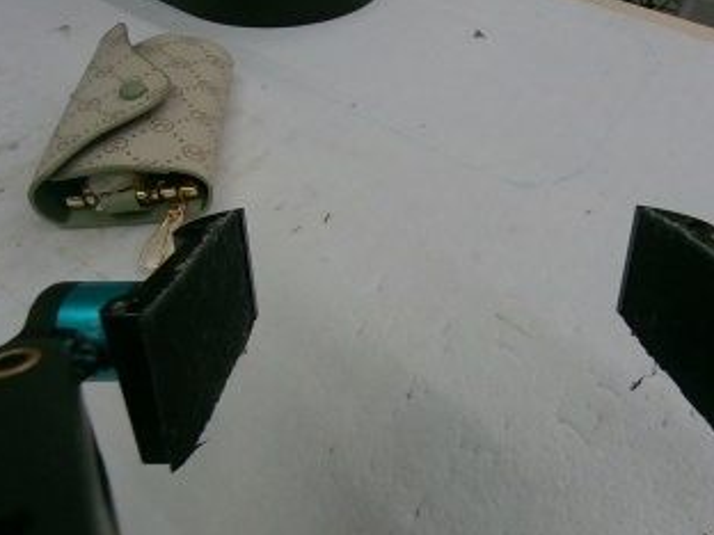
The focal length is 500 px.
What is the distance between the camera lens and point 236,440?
0.143 meters

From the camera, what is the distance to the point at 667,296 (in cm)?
9.0

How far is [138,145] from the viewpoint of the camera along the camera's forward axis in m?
0.189

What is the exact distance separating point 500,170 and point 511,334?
8.6cm

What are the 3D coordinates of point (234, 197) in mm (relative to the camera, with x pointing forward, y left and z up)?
(207, 49, 28)

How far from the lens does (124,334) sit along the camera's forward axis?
0.231ft

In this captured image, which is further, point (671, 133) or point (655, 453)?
point (671, 133)

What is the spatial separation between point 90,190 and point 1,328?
0.054 metres

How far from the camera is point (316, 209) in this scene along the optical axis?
0.201m

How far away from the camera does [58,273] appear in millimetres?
184

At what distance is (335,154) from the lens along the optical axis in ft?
0.735

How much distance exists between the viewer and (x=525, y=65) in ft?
0.896

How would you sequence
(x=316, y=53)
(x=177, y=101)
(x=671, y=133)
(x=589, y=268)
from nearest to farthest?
(x=589, y=268)
(x=177, y=101)
(x=671, y=133)
(x=316, y=53)

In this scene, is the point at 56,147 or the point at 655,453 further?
the point at 56,147

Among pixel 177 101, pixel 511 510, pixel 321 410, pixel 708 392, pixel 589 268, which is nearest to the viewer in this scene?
pixel 708 392

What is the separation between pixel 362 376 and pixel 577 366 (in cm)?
6.8

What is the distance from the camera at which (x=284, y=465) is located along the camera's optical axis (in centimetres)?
13.8

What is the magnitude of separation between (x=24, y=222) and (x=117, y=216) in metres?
0.035

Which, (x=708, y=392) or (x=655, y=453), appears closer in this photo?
(x=708, y=392)

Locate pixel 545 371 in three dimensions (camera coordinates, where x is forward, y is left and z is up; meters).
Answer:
(0.152, -0.059, -0.033)

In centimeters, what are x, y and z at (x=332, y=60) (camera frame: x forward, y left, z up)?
(27.7, 1.3, 11.5)

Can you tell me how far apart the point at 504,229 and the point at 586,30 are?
0.192 metres
